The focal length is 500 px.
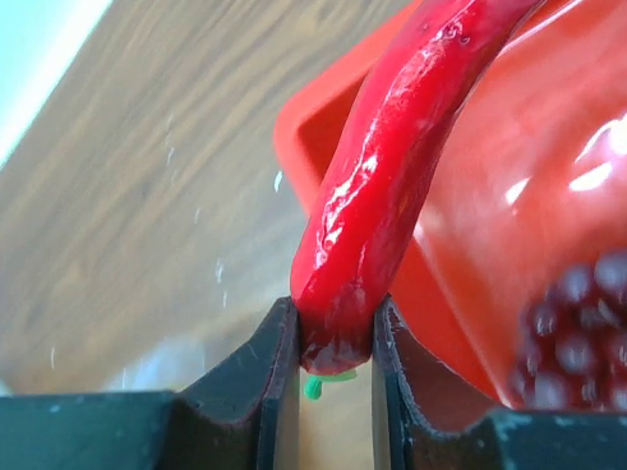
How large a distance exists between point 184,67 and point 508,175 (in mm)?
264

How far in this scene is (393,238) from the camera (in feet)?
0.392

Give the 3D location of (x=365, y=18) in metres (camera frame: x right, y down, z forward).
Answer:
(0.033, -0.137, 0.318)

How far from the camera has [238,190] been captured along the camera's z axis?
1.271 ft

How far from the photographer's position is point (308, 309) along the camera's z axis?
0.124 metres

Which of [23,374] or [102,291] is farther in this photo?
[23,374]

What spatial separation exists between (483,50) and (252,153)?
0.944 ft

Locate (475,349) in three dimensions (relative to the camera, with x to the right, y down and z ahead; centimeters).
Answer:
(9.8, 6.9, 29.7)

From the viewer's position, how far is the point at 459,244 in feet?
0.975

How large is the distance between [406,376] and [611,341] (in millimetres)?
176

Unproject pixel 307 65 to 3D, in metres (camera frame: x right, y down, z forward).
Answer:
(-0.004, -0.115, 0.344)

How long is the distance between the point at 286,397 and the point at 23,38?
0.493m

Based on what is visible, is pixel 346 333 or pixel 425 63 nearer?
pixel 425 63

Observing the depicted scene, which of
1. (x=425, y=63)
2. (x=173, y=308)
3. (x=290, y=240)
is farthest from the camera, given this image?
(x=173, y=308)

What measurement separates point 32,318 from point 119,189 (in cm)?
21.3

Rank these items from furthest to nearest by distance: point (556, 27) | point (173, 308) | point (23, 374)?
point (23, 374) → point (173, 308) → point (556, 27)

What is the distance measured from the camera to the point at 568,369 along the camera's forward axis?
22.3cm

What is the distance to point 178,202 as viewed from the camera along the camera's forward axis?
42.3 centimetres

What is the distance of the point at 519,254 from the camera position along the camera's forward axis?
0.917 feet

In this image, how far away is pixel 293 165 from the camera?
26.5 centimetres

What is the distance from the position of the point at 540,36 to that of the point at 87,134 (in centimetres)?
39.3

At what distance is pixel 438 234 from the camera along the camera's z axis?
0.996 feet

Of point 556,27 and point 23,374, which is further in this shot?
point 23,374
